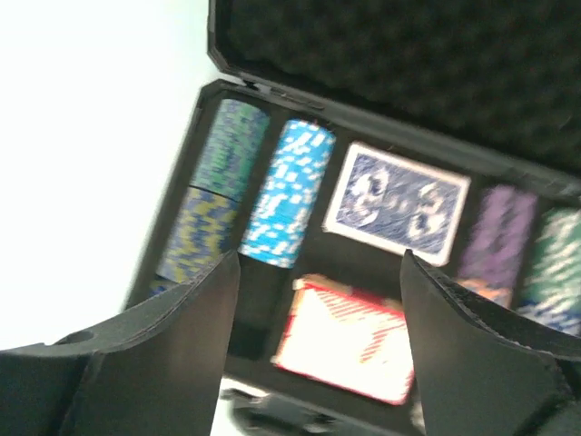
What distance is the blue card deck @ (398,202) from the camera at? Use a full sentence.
The camera is separated from the blue card deck @ (398,202) by 27.7cm.
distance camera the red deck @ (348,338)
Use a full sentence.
The camera sees the red deck @ (348,338) at a depth of 27.0cm.
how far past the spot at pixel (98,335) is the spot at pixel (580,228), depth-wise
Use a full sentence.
Relative to the camera, the spot at pixel (580,228) is deeper than the spot at pixel (98,335) by 17.9cm.
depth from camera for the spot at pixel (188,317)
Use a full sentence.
In this image, the depth of the spot at pixel (188,317) is roughly 9.4cm.
